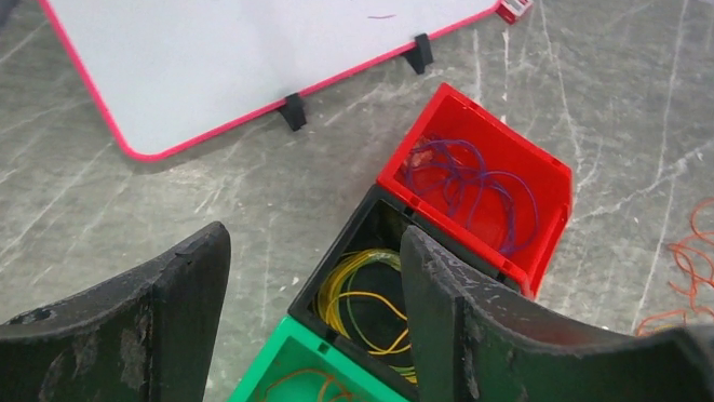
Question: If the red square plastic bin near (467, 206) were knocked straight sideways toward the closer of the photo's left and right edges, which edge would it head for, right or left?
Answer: right

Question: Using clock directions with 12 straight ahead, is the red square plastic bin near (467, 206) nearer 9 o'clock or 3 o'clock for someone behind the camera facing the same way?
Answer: 3 o'clock

